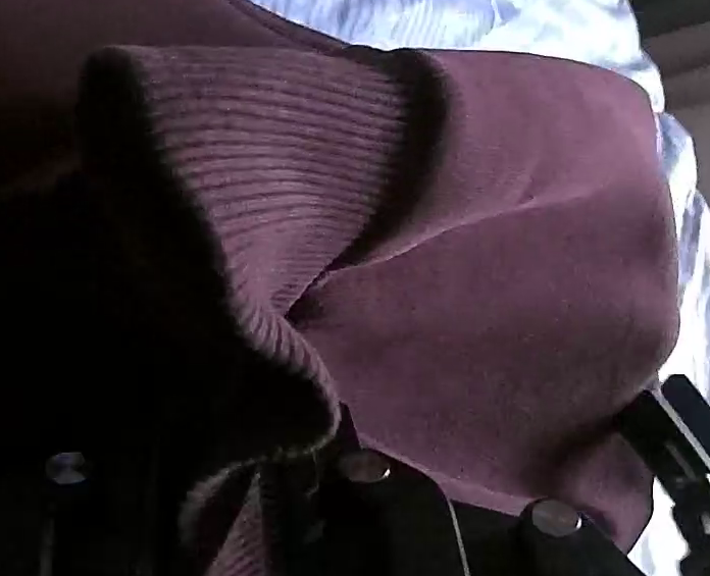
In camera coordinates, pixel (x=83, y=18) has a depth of 10.5 centimeters.
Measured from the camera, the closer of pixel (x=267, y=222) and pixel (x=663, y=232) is pixel (x=267, y=222).
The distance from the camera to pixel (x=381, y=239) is 10.8 centimeters.
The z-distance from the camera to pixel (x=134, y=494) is 7.6 centimeters.
